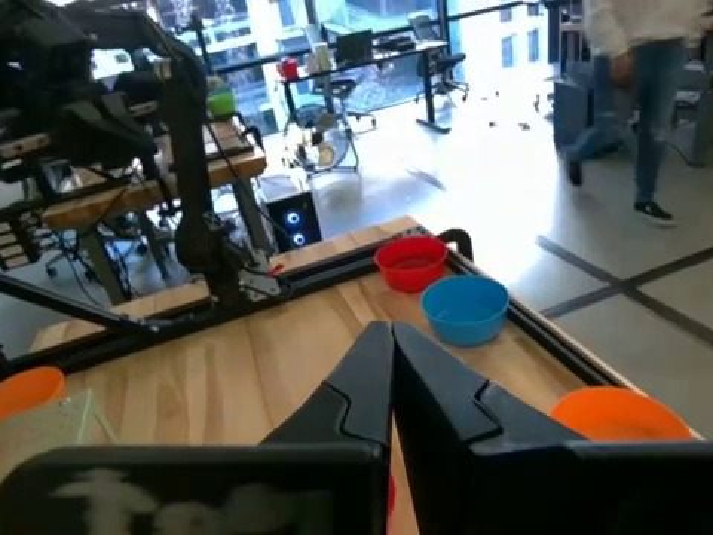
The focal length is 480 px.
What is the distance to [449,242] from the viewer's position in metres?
0.863

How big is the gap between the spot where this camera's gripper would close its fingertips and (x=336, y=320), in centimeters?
65.0

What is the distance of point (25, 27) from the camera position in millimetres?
431

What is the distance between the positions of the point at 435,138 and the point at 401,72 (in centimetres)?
90.2

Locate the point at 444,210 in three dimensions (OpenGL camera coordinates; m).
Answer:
(0.575, 0.374, -3.172)

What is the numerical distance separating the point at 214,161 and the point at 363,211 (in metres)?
1.728

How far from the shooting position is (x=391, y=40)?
4643mm

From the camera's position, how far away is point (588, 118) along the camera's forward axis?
335.9 centimetres

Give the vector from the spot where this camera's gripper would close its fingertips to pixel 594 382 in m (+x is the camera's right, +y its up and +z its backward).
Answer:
(0.256, -0.111, -0.431)

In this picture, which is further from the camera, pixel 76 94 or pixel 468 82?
pixel 468 82

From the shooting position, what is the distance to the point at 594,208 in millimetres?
2807

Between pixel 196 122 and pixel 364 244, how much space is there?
0.382 metres

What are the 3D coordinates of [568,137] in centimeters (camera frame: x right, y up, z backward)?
(158.1, 97.2, -360.7)

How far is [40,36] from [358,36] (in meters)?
4.285

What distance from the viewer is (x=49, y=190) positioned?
170.1cm

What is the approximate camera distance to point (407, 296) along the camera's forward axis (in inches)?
30.65

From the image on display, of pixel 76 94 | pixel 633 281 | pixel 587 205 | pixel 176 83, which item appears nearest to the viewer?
pixel 76 94

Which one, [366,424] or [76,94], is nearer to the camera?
[366,424]

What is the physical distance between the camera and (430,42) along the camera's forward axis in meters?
4.739

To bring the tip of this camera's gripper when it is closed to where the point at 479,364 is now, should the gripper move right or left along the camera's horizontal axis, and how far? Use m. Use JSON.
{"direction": "right", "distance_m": 0.144}

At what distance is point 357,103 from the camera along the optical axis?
4.872m

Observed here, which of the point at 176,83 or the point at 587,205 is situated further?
the point at 587,205

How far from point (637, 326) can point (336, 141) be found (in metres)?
3.466

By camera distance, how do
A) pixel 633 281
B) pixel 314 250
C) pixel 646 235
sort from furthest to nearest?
pixel 646 235, pixel 633 281, pixel 314 250

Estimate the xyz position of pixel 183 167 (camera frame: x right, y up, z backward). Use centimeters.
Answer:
(-25.9, 15.0, -72.1)

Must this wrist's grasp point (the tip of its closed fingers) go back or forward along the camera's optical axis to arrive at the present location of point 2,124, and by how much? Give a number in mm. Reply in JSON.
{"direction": "forward", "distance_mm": 273}

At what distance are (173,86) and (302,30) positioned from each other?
4357 mm
